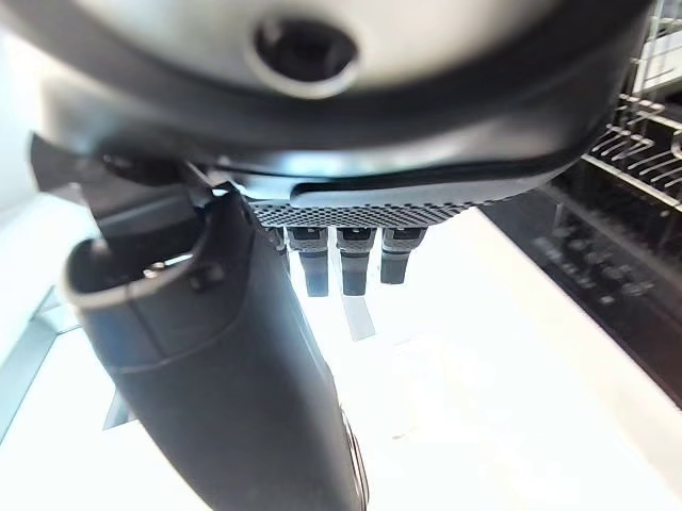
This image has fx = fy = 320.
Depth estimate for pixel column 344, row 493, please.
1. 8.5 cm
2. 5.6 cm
1
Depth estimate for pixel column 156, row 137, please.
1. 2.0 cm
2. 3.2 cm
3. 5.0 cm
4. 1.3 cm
3
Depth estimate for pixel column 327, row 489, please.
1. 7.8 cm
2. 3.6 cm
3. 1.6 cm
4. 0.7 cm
1
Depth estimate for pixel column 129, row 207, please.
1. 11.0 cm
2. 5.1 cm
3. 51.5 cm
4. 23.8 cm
2
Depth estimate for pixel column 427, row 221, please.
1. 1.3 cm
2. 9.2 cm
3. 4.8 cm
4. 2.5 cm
2
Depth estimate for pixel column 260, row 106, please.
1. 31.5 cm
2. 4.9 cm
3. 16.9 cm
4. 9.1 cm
2
